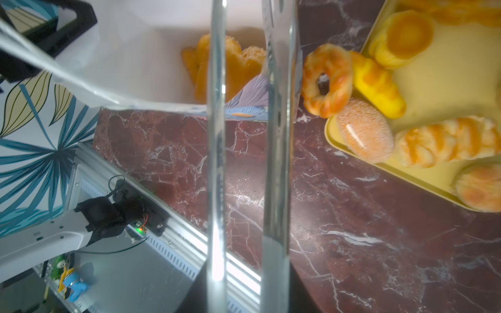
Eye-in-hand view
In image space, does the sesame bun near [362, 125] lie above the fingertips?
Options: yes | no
yes
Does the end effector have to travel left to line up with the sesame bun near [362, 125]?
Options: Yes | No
No
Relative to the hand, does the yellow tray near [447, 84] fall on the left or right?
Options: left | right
right
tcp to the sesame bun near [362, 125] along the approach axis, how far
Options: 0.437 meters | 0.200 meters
0.200 meters
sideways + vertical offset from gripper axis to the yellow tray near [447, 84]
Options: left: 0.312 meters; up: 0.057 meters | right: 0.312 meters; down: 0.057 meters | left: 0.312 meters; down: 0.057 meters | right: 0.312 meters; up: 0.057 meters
right: 0.312 meters; up: 0.057 meters
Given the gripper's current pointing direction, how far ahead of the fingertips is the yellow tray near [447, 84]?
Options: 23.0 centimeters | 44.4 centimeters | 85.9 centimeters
23.0 centimeters
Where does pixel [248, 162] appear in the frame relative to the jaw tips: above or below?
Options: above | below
above
